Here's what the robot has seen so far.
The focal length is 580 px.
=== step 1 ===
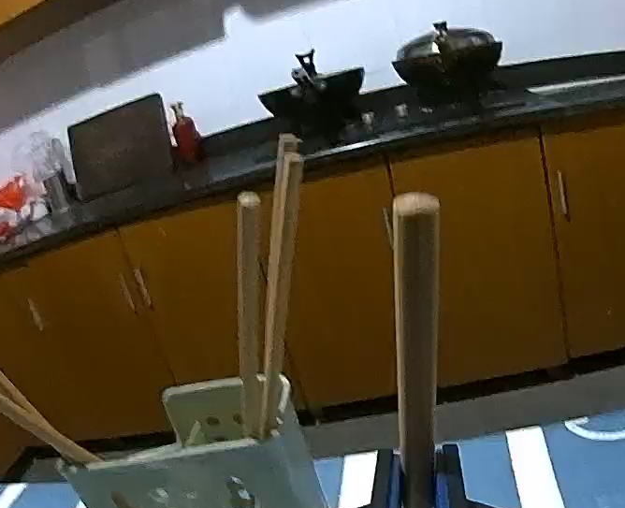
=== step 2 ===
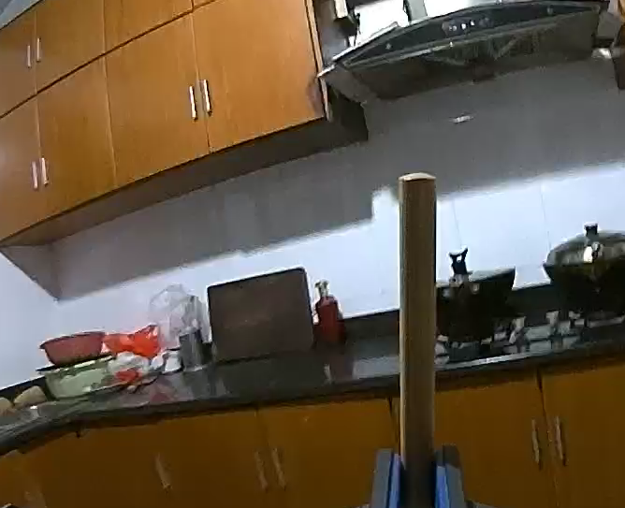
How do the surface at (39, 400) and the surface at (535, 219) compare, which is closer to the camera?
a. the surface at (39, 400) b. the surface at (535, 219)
b
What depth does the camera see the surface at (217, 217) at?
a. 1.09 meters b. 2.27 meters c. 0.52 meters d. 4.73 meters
b
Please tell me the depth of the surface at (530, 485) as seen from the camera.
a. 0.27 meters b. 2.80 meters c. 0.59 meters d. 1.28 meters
d
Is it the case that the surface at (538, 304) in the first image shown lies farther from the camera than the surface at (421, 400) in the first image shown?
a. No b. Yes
b
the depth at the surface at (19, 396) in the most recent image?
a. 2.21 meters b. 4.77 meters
a
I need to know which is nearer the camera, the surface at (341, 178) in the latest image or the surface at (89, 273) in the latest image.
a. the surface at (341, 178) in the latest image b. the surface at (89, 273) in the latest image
a
